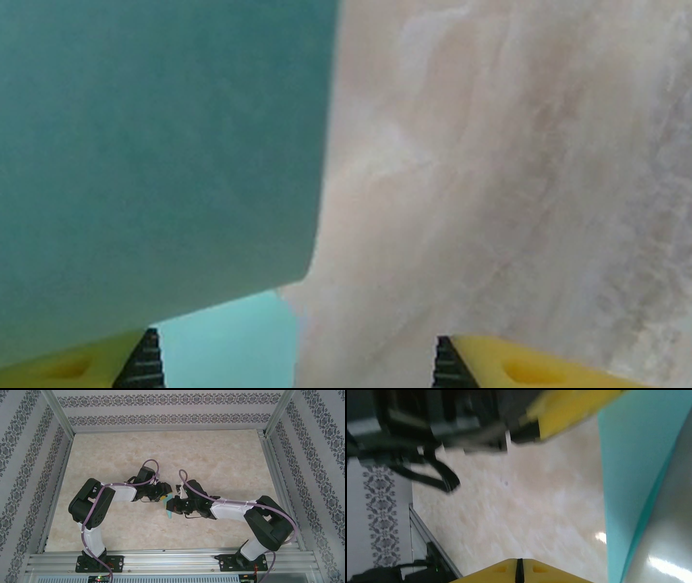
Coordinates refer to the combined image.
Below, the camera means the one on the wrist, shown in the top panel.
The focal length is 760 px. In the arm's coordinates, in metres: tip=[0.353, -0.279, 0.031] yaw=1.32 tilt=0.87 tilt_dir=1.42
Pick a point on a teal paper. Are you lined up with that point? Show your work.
Teal paper: pixel (130, 66)
Where the gripper would land, going straight down: (209, 314)
Error right in the image ≈ -0.011 m
Error up in the image ≈ 0.039 m
Image right, in the arm's axes = (cos(yaw), sin(yaw)) = (cos(1.32), sin(1.32)) = (0.248, 0.969)
Image up, in the arm's axes = (-sin(yaw), cos(yaw)) = (-0.969, 0.248)
Move = error right × image right + error up × image up = -0.011 × (0.248, 0.969) + 0.039 × (-0.969, 0.248) = (-0.041, -0.001) m
Target = tip + move = (0.353, -0.279) + (-0.041, -0.001) = (0.312, -0.280) m
Length of the move = √((-0.041)² + (-0.001)²) = 0.041 m
Lined up (within 0.02 m)? 0.041 ≥ 0.02, so no
